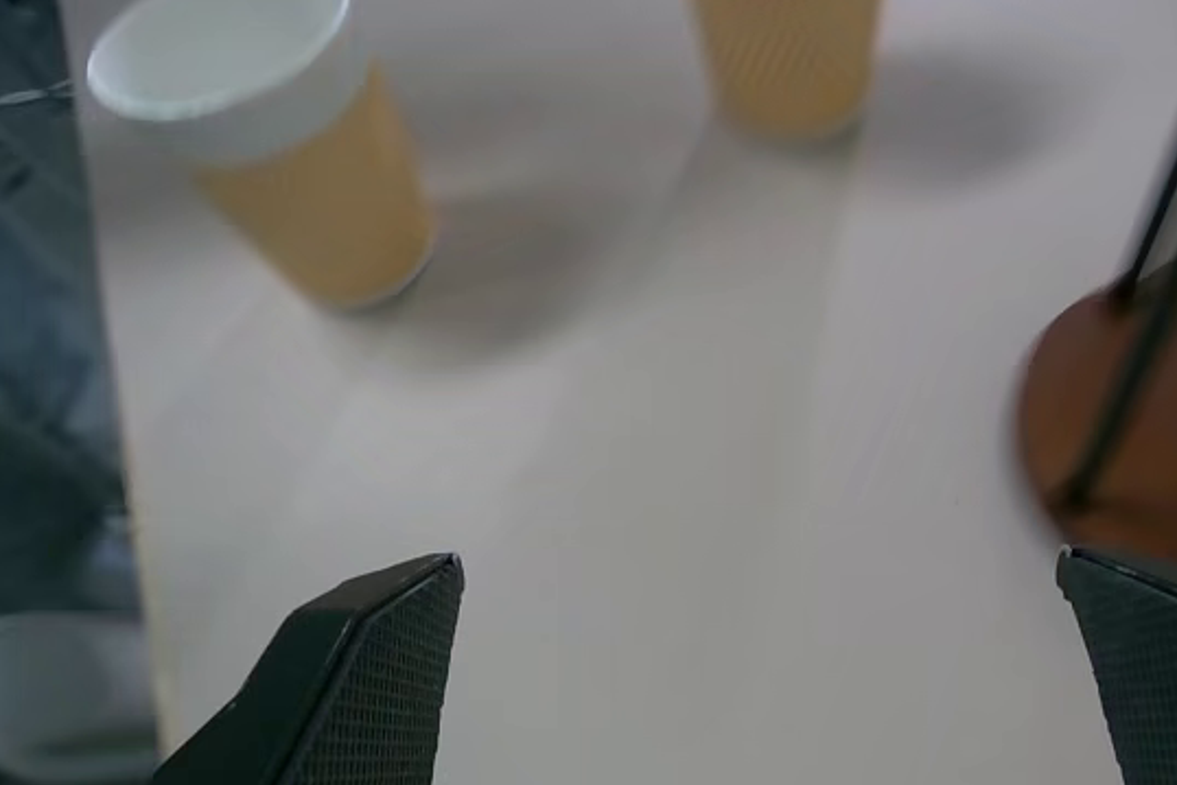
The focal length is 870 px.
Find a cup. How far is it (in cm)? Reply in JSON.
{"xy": [237, 119], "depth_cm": 22.2}
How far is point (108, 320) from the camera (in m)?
0.302
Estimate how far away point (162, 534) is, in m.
0.255
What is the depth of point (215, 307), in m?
0.300
